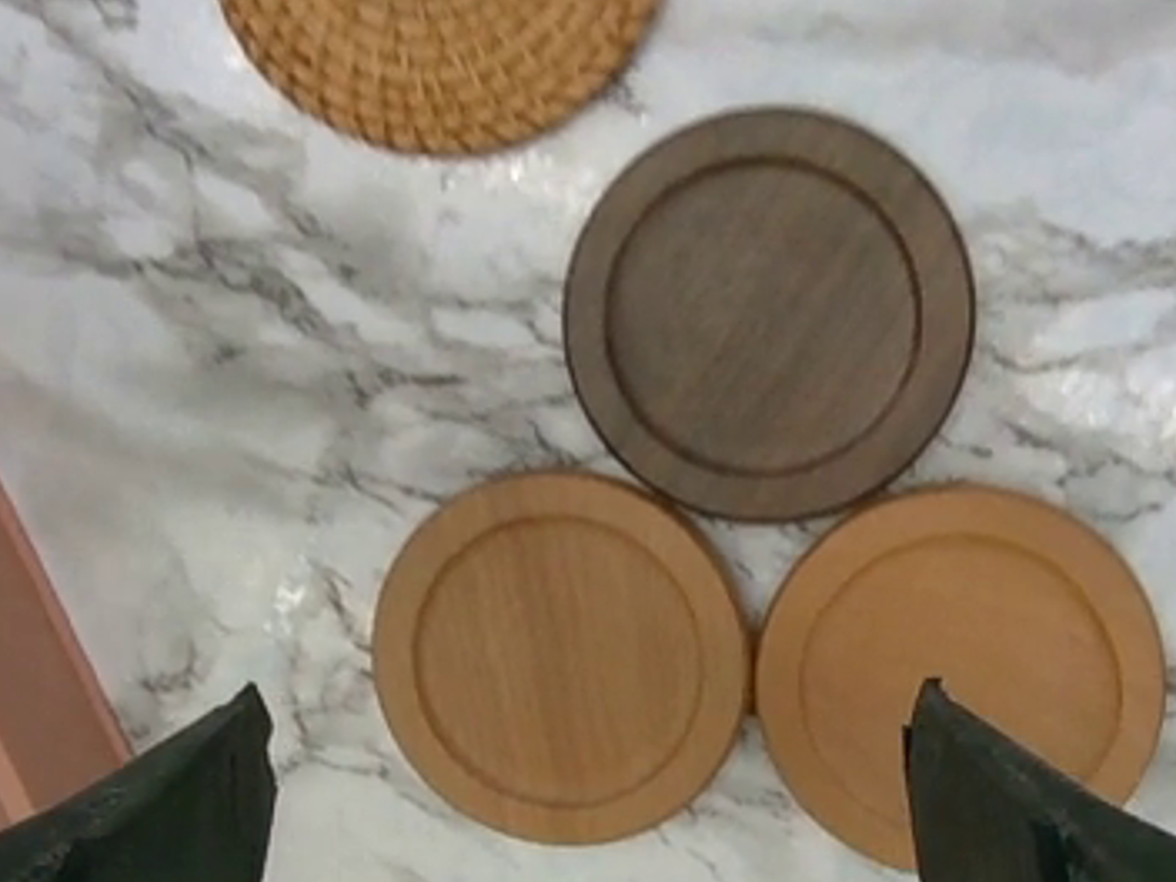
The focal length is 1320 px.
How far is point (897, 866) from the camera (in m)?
0.304
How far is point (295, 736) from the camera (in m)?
0.328
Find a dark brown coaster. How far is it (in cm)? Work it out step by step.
Pixel: (770, 288)
Edges: (770, 111), (770, 519)
Size in pixels = 519 - 111 = 408 px
True size ≈ 8.8 cm
Distance from the camera = focal length * true size / size in pixels = 1320 * 8.8 / 408 = 28.5 cm
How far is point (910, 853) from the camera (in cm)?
30.2
